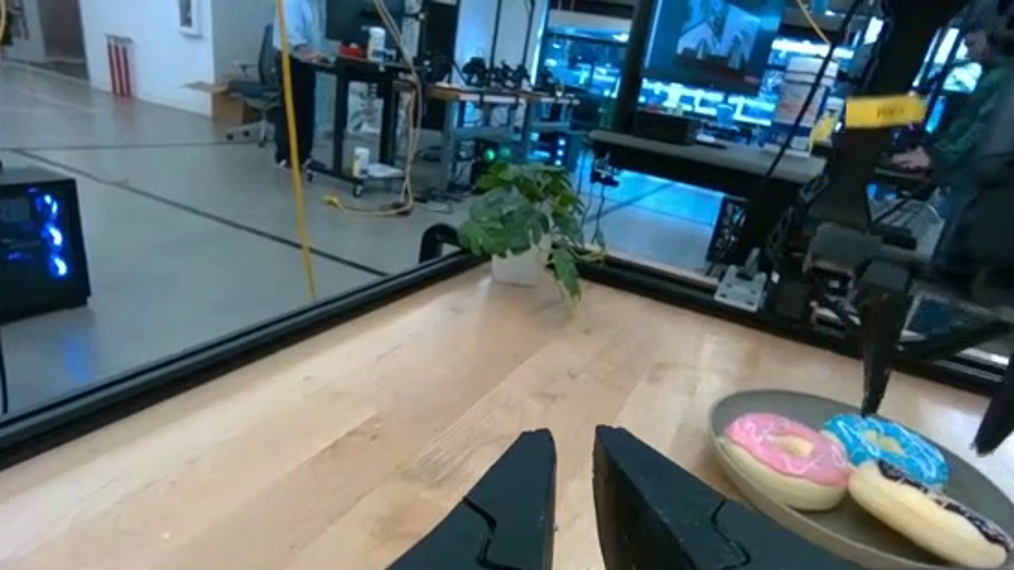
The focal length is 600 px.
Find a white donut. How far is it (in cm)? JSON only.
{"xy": [952, 532], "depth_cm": 31.7}
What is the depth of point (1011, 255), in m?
0.280
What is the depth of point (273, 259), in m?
2.692
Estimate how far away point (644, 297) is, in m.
0.727
